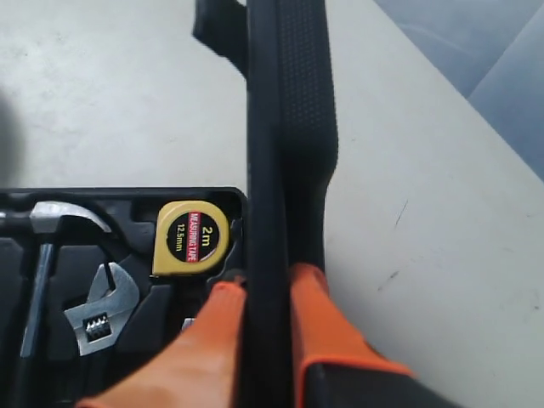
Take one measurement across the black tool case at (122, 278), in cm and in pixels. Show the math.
Actual size ≈ 14.2 cm
Edges: (122, 189), (124, 376)
Size in pixels = √((124 - 122)² + (376 - 189)²) = 187 px
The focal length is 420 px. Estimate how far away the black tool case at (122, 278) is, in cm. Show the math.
Depth = focal length × actual size / size in pixels = 420 × 14.2 / 187 = 31.9 cm
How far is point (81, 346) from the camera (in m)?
0.303
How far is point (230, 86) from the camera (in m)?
0.438
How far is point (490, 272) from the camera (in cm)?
36.6
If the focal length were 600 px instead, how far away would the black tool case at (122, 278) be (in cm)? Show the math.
Depth = focal length × actual size / size in pixels = 600 × 14.2 / 187 = 45.6 cm
